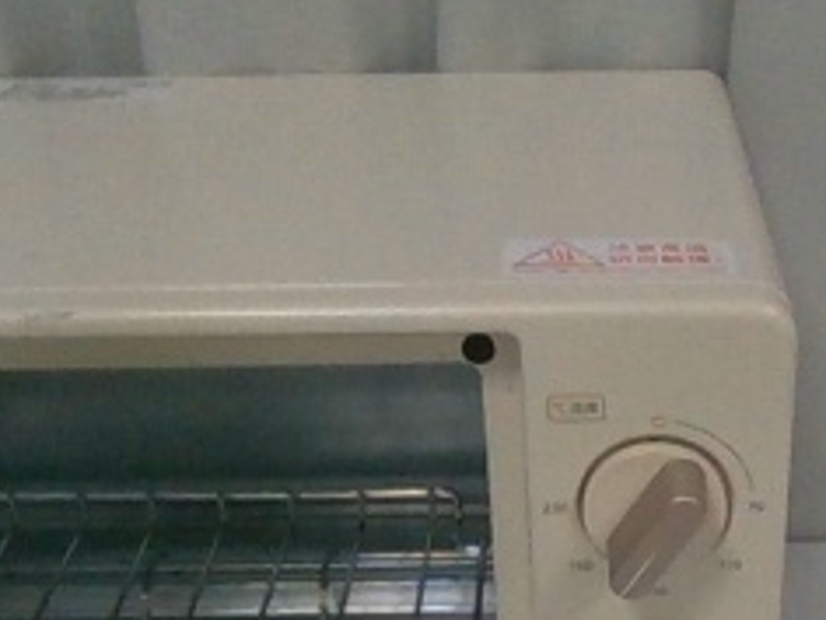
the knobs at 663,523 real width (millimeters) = 35
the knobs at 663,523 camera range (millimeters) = 326
